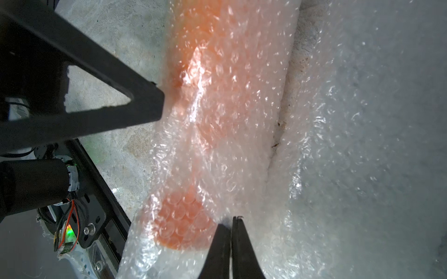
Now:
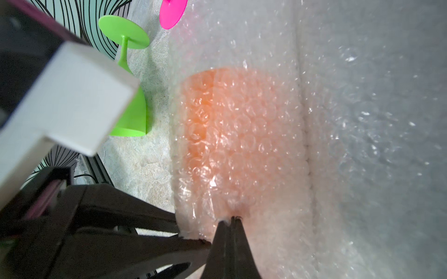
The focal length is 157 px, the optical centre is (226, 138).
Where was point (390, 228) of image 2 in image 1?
[400, 185]
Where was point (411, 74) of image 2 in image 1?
out of view
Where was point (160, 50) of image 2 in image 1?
out of view
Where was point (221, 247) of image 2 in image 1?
on the gripper
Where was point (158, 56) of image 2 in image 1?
out of view
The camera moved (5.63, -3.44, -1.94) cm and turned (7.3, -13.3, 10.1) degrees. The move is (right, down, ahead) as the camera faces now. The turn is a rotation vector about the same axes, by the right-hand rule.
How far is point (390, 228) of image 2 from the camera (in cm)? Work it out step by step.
Match in image 1: (400, 185)
Lens distortion: small, but non-square pixels can throw off triangulation
Depth by eye ≈ 10.2 cm
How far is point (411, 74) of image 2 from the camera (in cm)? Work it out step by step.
Match in image 1: out of view, so can't triangulate
Depth by eye ≈ 10.3 cm
